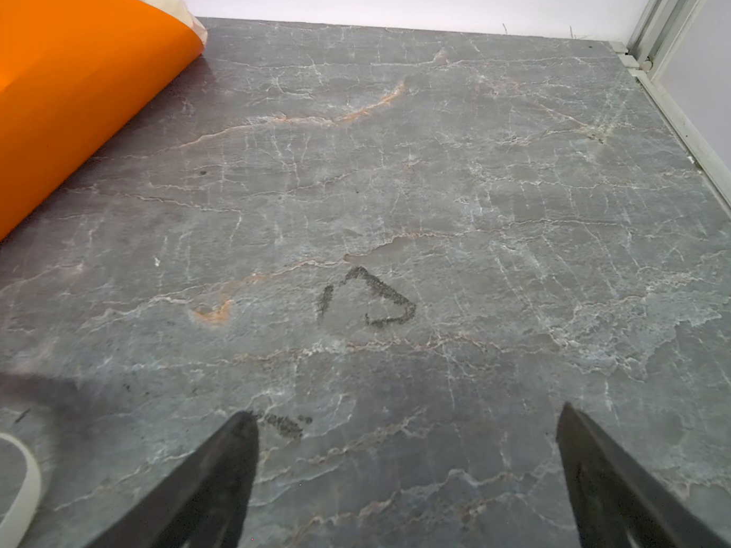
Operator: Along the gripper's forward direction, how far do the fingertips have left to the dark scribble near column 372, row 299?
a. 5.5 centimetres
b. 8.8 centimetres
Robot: b. 8.8 centimetres
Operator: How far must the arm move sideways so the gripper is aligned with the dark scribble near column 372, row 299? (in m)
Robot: left: 0.016 metres
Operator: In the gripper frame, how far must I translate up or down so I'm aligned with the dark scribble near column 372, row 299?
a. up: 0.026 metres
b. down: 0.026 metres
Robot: b. down: 0.026 metres
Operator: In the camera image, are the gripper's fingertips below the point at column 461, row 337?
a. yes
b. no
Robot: a. yes
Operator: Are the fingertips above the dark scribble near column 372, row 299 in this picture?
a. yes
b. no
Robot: b. no
